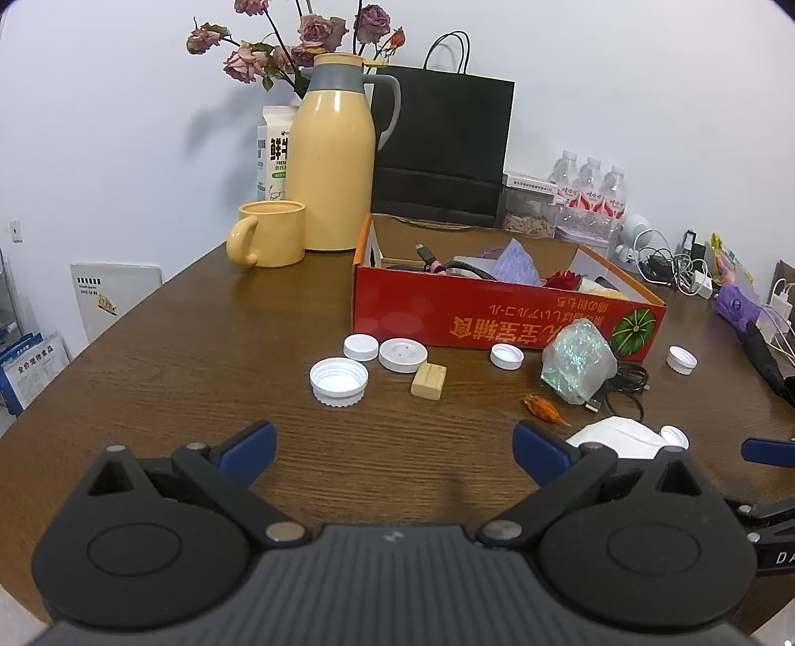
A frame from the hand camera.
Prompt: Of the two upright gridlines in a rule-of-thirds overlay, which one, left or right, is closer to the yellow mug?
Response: left

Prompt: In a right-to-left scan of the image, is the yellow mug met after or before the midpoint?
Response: after

